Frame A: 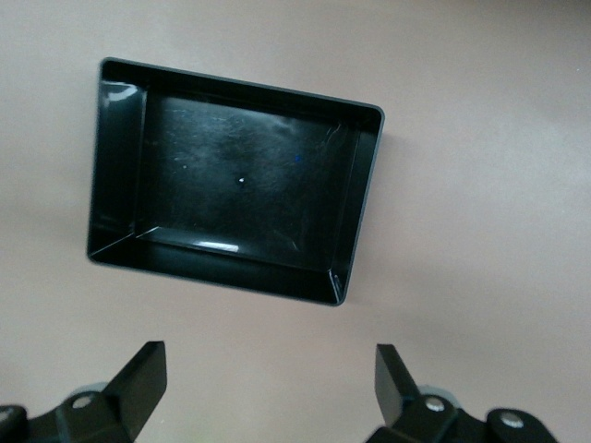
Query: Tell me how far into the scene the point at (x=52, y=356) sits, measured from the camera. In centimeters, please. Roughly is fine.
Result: 57 cm
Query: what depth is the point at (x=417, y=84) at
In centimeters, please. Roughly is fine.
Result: 49 cm
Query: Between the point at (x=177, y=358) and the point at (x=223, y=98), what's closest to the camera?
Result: the point at (x=223, y=98)
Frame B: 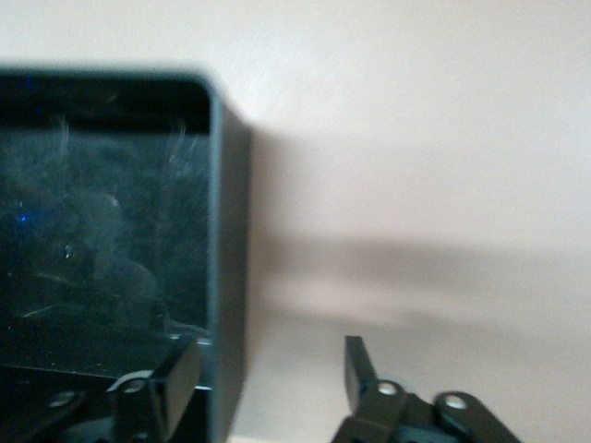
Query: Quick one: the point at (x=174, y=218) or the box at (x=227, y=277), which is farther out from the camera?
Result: the point at (x=174, y=218)
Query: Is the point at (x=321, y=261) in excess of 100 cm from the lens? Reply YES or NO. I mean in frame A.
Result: NO
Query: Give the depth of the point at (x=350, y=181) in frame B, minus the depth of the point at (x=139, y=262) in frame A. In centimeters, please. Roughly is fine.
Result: -19 cm
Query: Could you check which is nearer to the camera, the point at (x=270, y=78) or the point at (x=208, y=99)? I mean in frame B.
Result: the point at (x=208, y=99)
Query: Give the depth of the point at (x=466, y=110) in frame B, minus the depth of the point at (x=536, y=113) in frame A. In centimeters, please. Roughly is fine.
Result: -24 cm
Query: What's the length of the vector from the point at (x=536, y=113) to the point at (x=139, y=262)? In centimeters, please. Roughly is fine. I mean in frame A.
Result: 57 cm
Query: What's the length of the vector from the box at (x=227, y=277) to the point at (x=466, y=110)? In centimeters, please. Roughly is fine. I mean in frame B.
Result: 20 cm
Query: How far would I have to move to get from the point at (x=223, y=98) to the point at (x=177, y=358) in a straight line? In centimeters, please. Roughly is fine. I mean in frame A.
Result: 41 cm
